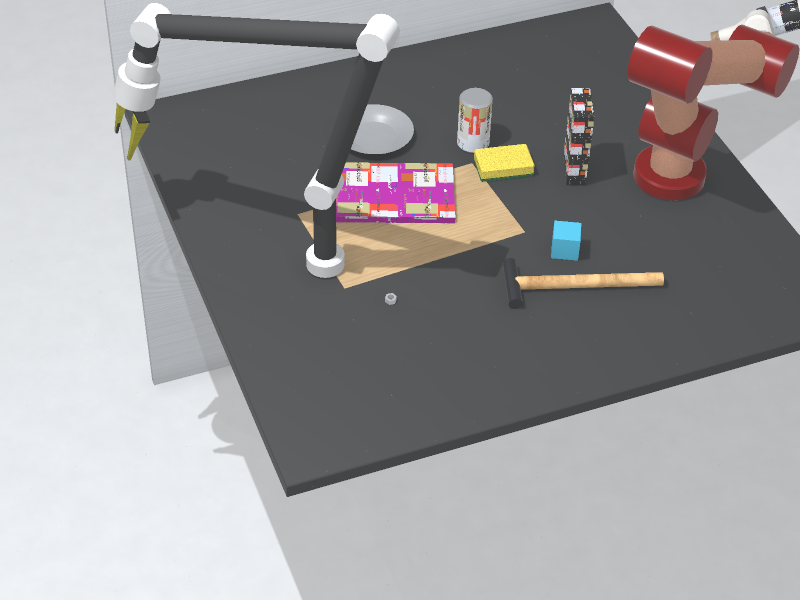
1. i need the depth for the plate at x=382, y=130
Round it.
Roughly 11 ft.
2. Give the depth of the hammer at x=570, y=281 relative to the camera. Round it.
About 10 ft.
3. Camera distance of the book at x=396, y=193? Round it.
It's 11 ft away.
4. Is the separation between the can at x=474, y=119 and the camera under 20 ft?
yes
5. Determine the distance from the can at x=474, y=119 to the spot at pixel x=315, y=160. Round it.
Close to 1 ft.
